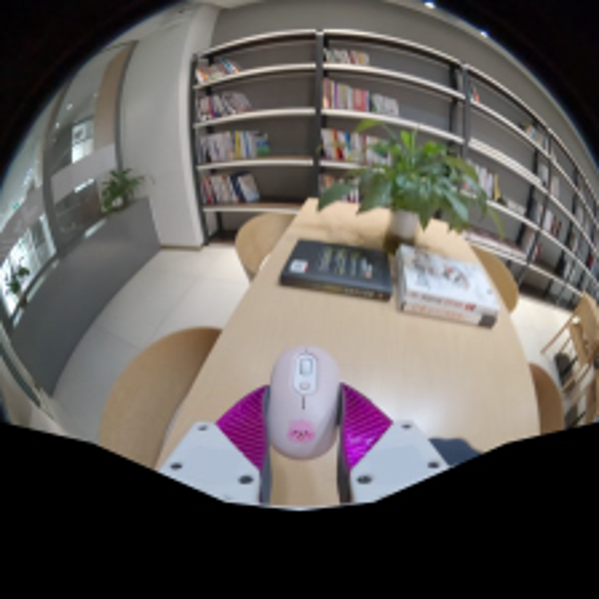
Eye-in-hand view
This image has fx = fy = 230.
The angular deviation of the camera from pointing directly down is 48 deg.
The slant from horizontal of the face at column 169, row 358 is 70 deg.
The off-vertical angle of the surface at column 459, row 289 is 89 deg.
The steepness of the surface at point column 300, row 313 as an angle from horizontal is 0 deg.
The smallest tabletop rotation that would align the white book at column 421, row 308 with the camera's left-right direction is 14 deg.
